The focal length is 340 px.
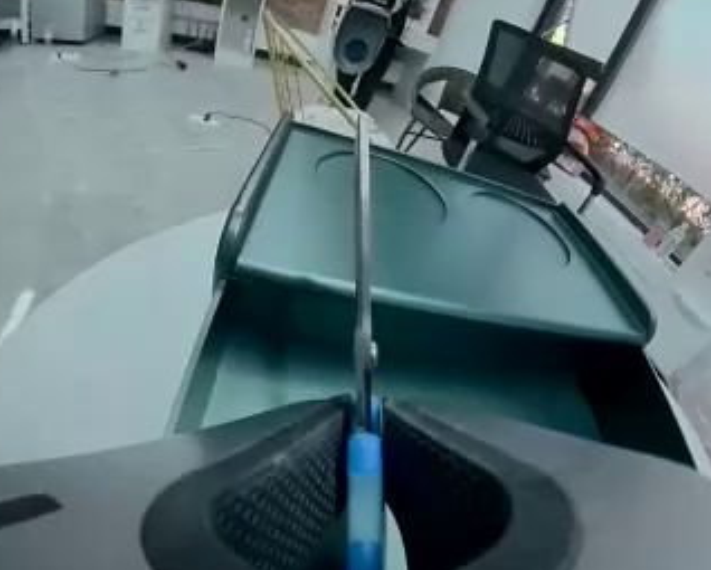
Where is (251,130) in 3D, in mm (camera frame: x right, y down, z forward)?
(-670, -962, 1937)

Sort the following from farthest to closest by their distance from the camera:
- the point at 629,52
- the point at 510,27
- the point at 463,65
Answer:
1. the point at 463,65
2. the point at 629,52
3. the point at 510,27

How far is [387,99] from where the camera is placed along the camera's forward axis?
3.44m

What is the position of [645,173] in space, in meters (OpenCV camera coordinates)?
(2.097, -0.733, 1.874)

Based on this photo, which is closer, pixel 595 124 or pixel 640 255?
pixel 640 255

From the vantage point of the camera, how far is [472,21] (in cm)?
287.8

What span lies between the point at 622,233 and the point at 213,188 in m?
2.33

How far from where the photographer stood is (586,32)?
205.9cm

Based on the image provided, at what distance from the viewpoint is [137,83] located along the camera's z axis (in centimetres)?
195.9

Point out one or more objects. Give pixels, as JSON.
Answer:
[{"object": "scissors", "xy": [361, 327]}]

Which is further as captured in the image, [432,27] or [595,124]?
[432,27]

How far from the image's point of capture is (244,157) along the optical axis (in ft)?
5.59

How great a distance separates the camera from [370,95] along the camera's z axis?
2558mm

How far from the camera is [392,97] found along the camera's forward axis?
358.9cm

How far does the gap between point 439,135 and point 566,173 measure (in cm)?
118.4

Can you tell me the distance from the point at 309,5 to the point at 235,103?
200.1 centimetres

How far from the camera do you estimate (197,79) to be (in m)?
2.31

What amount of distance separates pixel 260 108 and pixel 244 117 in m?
0.24
